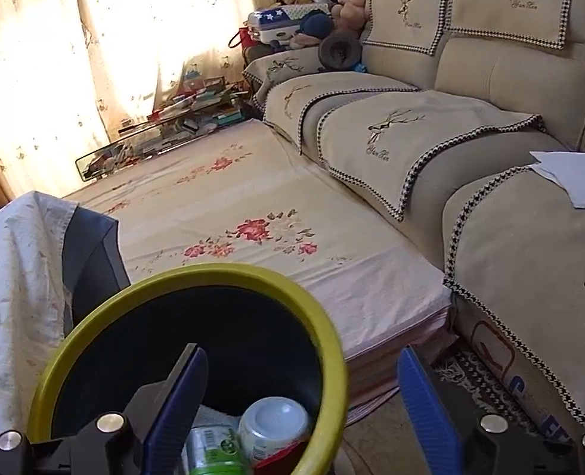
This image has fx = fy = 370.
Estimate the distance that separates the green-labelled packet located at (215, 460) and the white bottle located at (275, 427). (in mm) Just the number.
61

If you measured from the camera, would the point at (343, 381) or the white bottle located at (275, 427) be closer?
point at (343, 381)

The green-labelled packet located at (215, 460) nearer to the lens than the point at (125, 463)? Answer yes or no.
No

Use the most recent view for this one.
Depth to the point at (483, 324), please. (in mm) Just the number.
728

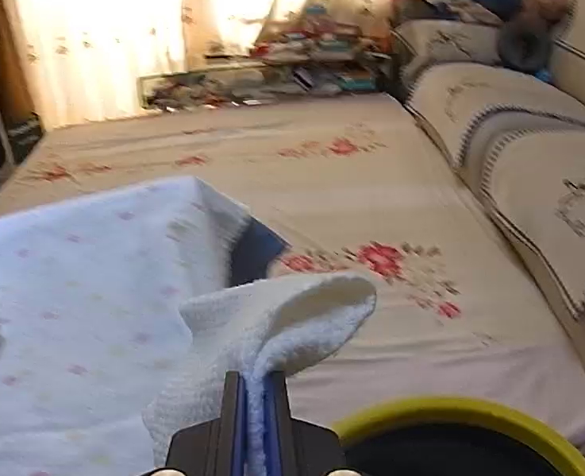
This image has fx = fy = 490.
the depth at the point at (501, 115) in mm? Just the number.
1343

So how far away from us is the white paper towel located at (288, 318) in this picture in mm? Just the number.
134

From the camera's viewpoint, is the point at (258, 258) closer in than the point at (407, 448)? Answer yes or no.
No

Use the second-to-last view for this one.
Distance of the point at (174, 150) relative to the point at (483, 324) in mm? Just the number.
2061

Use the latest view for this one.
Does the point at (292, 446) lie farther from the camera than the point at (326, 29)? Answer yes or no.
No

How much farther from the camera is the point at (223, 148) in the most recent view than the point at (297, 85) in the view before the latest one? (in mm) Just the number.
282

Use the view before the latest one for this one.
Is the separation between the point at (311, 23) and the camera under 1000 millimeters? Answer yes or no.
No

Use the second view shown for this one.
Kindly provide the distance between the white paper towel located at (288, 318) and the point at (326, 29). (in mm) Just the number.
2582

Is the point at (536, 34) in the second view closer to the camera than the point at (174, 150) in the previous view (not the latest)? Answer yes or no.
Yes

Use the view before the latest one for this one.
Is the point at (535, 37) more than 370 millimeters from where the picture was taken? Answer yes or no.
Yes

